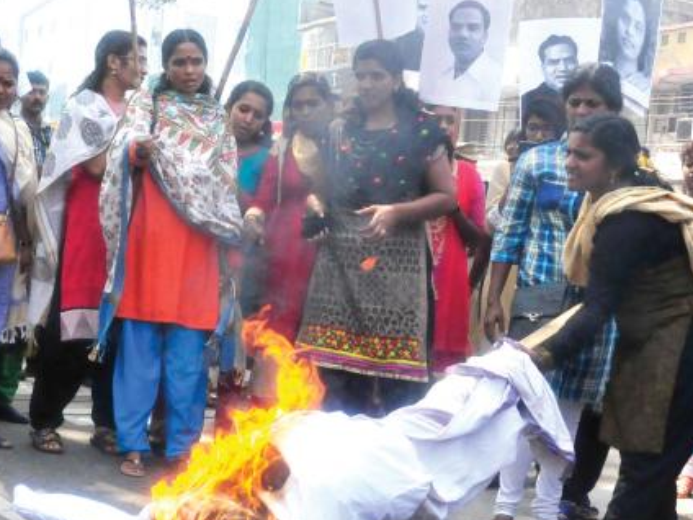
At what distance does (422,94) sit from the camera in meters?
6.69

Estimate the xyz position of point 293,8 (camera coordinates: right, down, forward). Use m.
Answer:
(-1.90, -8.97, 42.15)

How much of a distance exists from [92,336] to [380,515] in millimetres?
2486

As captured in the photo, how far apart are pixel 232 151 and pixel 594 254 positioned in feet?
6.77

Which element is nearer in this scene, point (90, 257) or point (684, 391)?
point (684, 391)

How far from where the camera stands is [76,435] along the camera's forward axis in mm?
6252

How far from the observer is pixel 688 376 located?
4.13 meters

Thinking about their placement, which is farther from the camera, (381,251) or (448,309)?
(448,309)

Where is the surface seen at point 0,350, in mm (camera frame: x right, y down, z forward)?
(-1888, 495, 6473)

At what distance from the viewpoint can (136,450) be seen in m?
5.37

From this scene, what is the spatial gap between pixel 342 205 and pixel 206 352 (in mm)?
1119

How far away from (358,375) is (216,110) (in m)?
1.49

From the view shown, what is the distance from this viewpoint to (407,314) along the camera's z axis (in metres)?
4.81

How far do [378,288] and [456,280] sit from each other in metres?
1.28

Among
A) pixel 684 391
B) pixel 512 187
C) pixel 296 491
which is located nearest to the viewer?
pixel 296 491

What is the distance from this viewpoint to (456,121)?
6.81m

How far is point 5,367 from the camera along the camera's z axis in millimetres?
6476

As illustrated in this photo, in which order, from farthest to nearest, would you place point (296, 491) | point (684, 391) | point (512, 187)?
point (512, 187), point (684, 391), point (296, 491)

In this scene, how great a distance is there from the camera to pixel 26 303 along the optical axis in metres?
5.81

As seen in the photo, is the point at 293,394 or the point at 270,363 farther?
the point at 270,363

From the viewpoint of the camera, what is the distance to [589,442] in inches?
199

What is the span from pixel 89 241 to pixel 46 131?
143cm

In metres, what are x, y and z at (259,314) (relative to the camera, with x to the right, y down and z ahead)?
(-0.40, 0.25, 5.45)
